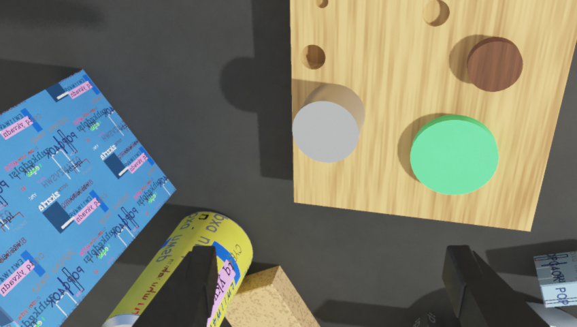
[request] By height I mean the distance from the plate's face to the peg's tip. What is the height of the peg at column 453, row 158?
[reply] 0.008 meters
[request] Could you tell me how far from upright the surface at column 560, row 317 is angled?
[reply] 16 deg
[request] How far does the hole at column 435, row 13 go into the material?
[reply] 0.005 meters
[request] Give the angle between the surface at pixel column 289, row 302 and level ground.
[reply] 89 deg
